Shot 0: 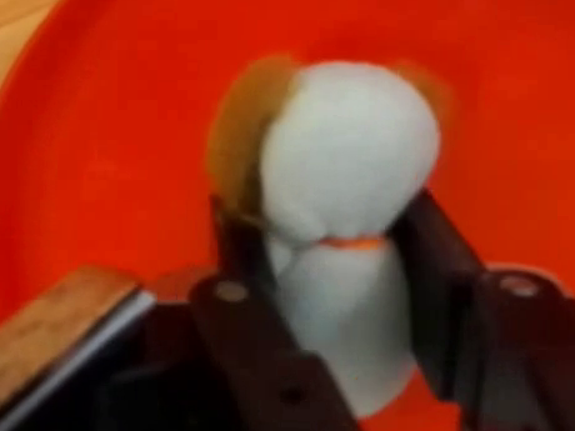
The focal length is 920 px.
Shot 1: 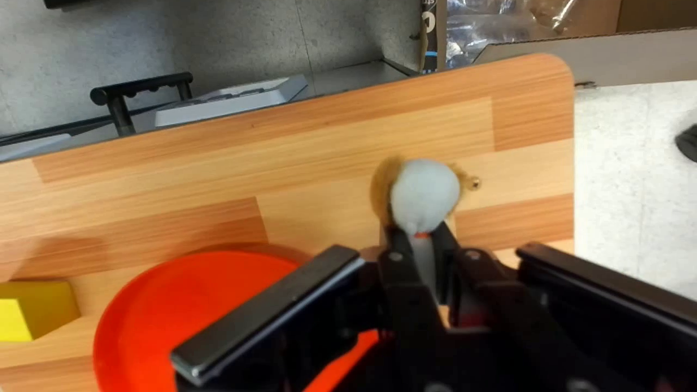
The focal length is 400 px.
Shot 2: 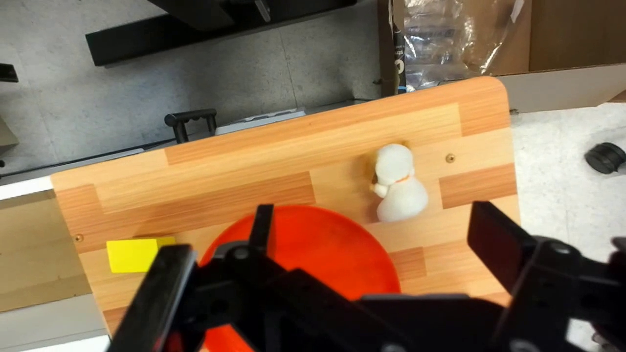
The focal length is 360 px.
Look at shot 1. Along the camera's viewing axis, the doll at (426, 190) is 168mm out.
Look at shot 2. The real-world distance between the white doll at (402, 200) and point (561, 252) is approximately 177mm.
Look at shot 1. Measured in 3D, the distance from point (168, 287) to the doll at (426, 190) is 172mm.
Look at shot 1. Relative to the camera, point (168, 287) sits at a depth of 244mm.
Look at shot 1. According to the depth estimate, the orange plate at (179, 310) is 251mm from the camera.
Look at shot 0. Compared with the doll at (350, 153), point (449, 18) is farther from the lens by 37mm.
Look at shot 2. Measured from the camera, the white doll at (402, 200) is 282mm away.
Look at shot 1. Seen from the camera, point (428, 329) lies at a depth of 87mm.
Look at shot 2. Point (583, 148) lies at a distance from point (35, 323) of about 1133mm.
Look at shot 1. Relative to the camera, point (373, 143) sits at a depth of 217mm.
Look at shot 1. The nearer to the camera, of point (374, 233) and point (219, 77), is point (374, 233).
